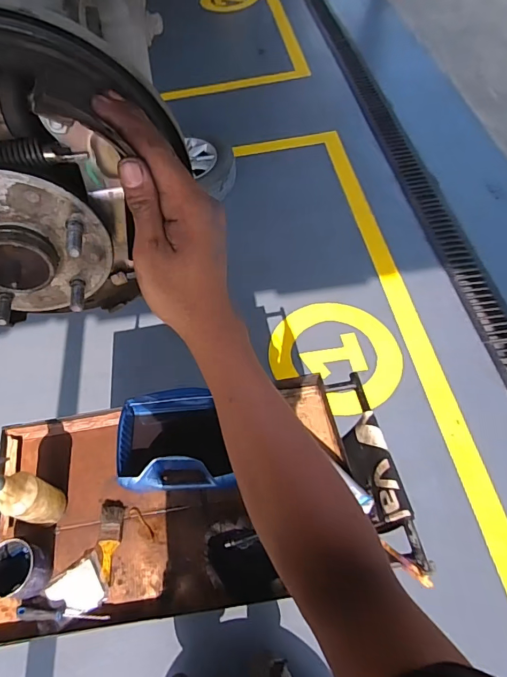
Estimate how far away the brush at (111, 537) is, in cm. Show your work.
Opposite edges: (118, 500), (104, 584)
Real size parallel to the image plane ≈ 18.5 cm
Apparent size = √((118 − 104)² + (584 − 500)²) = 85 px
Focal length ≈ 420 px
Depth = focal length × real size ÷ apparent size = 420 × 18.5 ÷ 85 = 91.4 cm
